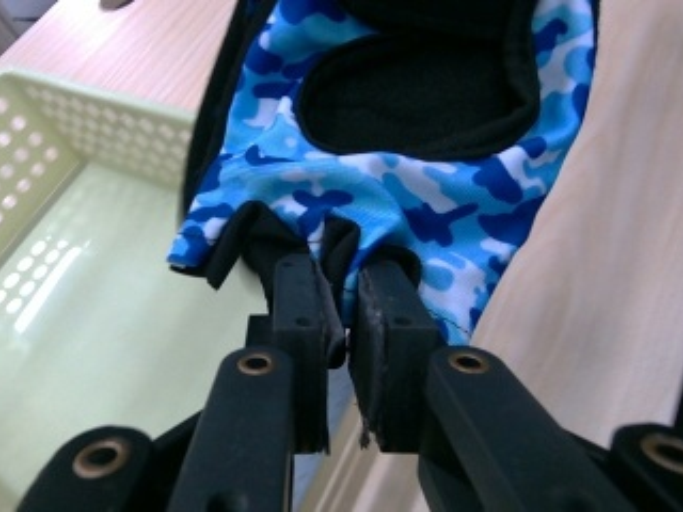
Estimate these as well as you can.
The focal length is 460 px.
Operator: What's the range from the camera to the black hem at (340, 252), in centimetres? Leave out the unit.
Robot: 9.3
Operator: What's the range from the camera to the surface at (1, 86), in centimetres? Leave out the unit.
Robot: 27.3
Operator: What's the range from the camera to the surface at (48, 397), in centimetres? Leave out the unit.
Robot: 24.9
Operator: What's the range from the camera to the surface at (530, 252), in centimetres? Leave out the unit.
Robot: 24.9
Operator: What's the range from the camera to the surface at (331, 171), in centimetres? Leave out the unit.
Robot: 9.4
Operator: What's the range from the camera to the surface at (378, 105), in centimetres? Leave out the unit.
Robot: 10.6
